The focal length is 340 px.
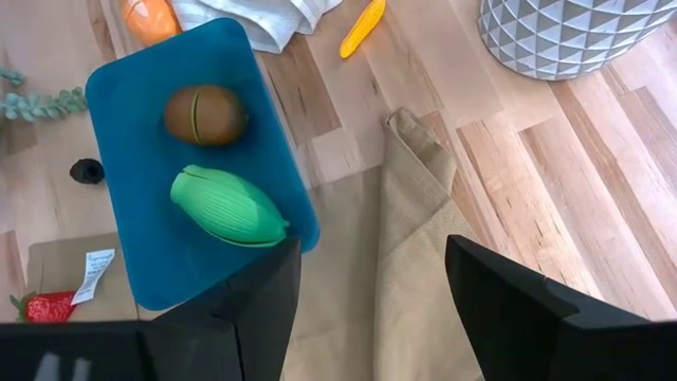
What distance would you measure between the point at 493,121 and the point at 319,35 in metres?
0.174

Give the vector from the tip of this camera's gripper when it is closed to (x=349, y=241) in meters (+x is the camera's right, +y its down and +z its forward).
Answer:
(-0.007, 0.023, 0.172)

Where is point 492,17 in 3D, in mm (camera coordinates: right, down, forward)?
(119, -141, 276)

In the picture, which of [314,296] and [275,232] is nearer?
[275,232]

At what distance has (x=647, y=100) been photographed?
287 millimetres

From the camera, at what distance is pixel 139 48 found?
1.061 feet

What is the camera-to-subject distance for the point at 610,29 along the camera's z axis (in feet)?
0.716

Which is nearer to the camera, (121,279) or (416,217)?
(416,217)

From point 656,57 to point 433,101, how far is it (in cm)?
19.3

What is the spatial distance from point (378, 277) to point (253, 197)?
0.364 ft

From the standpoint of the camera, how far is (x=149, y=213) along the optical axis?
0.261 meters

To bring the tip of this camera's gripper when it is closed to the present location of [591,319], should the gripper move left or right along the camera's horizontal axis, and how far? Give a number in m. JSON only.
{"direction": "right", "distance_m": 0.031}

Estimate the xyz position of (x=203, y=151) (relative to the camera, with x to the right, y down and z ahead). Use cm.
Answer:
(-12.3, -3.4, 29.7)

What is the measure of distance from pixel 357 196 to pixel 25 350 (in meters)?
0.256

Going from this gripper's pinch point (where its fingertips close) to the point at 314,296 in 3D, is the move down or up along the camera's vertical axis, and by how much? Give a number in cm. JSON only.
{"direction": "down", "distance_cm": 6.6}

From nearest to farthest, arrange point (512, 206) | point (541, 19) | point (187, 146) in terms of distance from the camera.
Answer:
1. point (541, 19)
2. point (512, 206)
3. point (187, 146)

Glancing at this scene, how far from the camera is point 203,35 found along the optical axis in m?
0.259

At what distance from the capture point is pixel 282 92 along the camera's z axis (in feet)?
1.017

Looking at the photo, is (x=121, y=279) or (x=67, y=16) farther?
(x=67, y=16)

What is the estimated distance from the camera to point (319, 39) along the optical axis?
0.315 meters

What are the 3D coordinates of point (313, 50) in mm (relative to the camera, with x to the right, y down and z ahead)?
(-29, -129, 314)

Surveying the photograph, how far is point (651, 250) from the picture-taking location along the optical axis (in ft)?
0.877

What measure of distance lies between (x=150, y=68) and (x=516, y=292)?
0.970 ft

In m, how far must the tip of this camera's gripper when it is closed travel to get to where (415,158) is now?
0.175

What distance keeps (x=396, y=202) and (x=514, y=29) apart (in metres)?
0.159

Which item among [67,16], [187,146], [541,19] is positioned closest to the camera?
[541,19]

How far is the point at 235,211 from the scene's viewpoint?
9.63 inches
